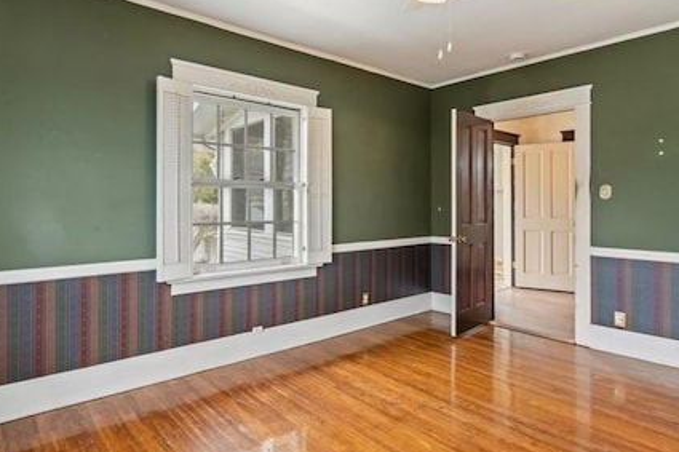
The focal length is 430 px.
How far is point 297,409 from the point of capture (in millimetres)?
2692

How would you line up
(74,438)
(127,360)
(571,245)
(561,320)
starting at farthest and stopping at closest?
(571,245), (561,320), (127,360), (74,438)

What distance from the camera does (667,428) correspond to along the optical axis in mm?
2679

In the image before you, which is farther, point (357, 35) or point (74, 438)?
point (357, 35)

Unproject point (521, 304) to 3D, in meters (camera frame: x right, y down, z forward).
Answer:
(2.22, 0.95, 5.68)

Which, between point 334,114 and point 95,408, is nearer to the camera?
point 95,408

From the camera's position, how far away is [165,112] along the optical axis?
113 inches

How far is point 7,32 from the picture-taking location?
89.3 inches

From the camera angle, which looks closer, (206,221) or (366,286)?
(206,221)

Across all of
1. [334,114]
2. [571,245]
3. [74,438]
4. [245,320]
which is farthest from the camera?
[571,245]

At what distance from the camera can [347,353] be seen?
12.2 ft

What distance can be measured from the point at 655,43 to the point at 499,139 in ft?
9.65

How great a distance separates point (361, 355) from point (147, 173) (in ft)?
7.33

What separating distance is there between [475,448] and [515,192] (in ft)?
16.7

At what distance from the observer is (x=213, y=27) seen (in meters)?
3.19

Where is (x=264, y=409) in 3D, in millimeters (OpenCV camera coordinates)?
(-475, 1121, 2672)

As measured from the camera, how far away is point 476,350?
12.7 ft

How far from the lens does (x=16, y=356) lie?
7.79ft

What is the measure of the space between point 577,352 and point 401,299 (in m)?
1.64

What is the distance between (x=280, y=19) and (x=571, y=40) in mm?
2524

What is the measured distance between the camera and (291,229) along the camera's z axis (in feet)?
12.7

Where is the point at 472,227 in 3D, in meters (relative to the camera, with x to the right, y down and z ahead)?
(1.30, 0.00, 4.47)

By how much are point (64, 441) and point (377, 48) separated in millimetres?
3704
